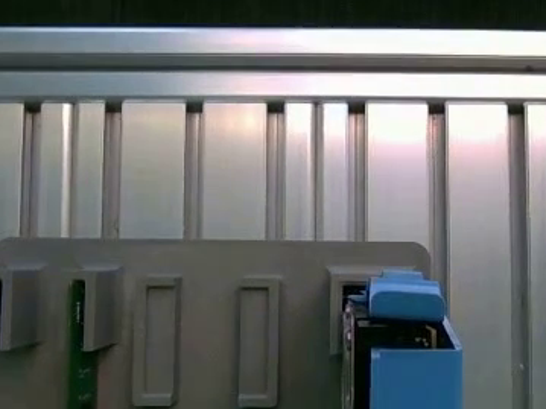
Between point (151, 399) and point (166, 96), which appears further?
point (166, 96)

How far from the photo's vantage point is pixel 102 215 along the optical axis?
0.301 meters

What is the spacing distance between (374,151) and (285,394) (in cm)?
12.3

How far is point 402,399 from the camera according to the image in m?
0.120

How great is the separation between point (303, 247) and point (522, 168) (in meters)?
0.115

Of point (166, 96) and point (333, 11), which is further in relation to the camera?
point (333, 11)

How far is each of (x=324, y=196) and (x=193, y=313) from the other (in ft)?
0.269

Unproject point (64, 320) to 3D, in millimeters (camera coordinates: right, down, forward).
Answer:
(-92, 52, 282)

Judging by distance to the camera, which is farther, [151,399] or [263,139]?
[263,139]

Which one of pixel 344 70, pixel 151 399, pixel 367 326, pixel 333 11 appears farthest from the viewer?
pixel 333 11

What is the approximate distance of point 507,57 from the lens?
285 mm

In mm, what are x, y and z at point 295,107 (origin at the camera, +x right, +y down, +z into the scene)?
(12, -47, 295)

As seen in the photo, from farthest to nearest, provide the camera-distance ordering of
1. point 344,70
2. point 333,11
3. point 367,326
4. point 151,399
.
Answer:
1. point 333,11
2. point 344,70
3. point 151,399
4. point 367,326

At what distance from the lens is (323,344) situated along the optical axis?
10.86 inches

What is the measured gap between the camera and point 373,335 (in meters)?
0.131

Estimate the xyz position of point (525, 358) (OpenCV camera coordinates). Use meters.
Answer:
(0.123, 0.075, 0.277)

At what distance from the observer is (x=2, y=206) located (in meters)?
0.305

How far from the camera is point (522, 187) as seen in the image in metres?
0.284

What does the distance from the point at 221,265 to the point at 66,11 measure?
41.48 inches

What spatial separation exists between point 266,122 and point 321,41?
1.86 inches

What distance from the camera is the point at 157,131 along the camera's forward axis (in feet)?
0.988

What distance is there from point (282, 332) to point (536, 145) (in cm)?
15.3

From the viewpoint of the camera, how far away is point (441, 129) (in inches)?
11.45
